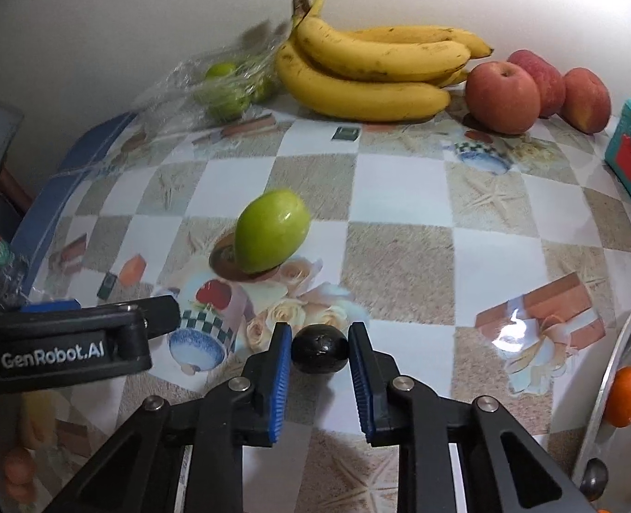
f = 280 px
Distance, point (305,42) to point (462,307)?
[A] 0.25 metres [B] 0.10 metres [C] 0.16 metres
A
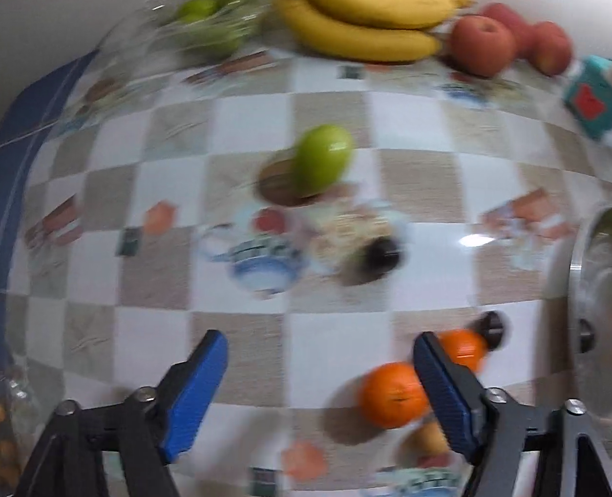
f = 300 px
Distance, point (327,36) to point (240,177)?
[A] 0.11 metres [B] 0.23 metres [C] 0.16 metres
C
